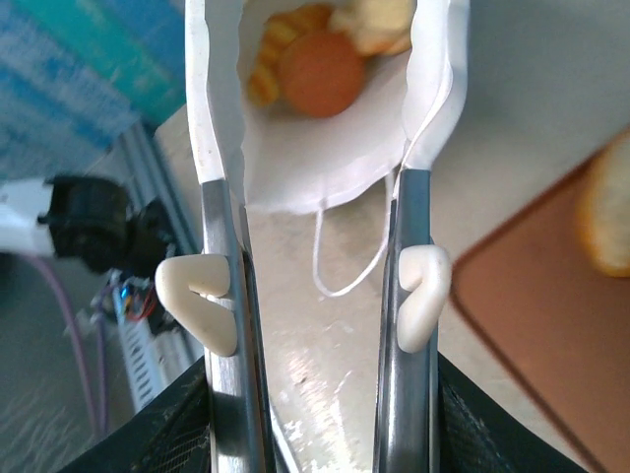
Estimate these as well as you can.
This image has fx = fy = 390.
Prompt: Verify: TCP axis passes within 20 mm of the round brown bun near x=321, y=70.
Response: No

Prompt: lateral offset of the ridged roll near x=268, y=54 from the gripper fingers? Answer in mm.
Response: 61 mm to the left

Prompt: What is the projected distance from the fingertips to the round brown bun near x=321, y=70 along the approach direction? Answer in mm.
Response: 397 mm

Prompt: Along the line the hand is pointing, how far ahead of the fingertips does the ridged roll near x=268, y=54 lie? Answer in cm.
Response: 41.2 cm

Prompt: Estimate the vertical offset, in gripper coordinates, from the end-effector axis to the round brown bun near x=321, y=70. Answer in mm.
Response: 36 mm up

